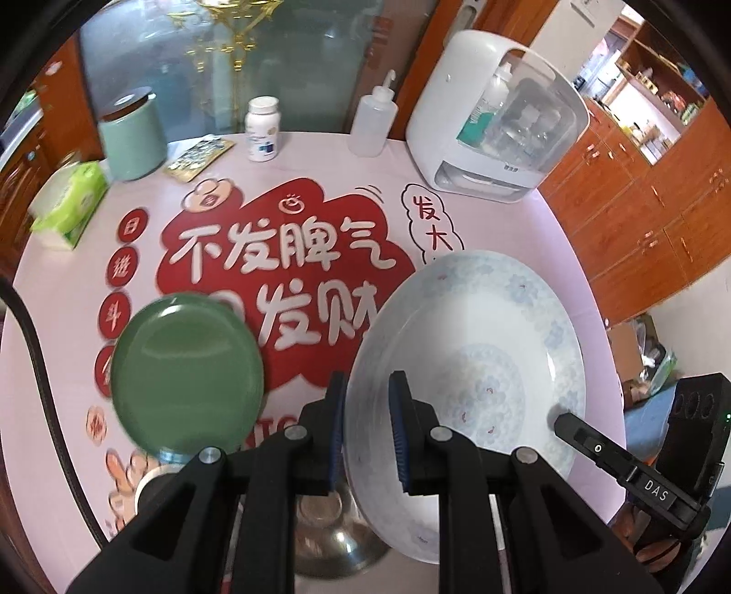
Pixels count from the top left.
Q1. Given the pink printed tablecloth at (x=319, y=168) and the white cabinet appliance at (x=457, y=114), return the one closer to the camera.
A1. the white cabinet appliance

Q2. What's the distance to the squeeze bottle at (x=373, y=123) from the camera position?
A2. 37.2 centimetres

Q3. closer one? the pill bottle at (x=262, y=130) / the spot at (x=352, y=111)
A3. the pill bottle at (x=262, y=130)

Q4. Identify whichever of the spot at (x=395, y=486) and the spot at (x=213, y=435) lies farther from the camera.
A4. the spot at (x=213, y=435)

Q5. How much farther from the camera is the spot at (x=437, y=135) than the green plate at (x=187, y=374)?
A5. 11.9 centimetres

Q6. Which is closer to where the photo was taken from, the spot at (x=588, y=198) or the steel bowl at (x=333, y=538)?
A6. the steel bowl at (x=333, y=538)

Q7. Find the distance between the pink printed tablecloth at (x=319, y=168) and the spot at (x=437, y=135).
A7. 19.0 centimetres

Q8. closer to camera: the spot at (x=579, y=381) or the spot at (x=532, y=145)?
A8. the spot at (x=579, y=381)

